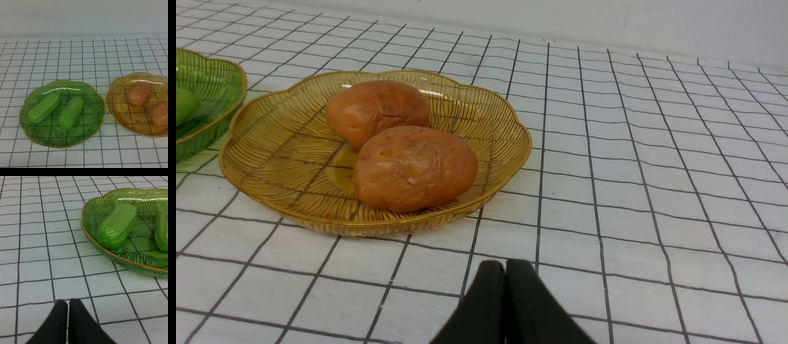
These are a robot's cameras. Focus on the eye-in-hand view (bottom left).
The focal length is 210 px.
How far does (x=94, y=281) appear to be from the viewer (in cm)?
29.3

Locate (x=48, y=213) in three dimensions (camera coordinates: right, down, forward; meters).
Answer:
(-0.074, -0.097, 0.430)

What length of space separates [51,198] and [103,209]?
135 millimetres

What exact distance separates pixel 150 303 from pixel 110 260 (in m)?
0.089

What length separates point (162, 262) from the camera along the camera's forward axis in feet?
1.075

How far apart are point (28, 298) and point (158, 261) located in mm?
200

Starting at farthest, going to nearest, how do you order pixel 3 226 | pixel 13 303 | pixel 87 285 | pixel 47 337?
pixel 3 226 > pixel 87 285 > pixel 13 303 > pixel 47 337

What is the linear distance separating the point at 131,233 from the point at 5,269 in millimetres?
224

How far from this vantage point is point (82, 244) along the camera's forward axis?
0.355 metres

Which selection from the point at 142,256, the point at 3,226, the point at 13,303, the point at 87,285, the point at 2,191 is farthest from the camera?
the point at 2,191

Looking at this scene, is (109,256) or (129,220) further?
(129,220)

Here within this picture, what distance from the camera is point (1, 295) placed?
0.263 meters

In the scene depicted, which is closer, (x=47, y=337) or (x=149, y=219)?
(x=47, y=337)

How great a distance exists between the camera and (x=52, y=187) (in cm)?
53.1

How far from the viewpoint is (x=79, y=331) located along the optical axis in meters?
0.081

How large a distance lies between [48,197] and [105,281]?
0.279m

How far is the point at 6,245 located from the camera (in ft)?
1.122

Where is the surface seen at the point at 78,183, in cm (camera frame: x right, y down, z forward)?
(-1.6, -19.9, 55.1)

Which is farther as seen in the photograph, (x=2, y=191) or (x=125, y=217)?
(x=2, y=191)

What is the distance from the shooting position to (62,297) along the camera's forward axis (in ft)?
0.876

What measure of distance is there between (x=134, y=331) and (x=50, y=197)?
14.08 inches

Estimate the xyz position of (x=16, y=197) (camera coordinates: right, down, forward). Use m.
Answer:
(-0.156, -0.143, 0.476)

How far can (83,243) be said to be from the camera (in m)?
0.357
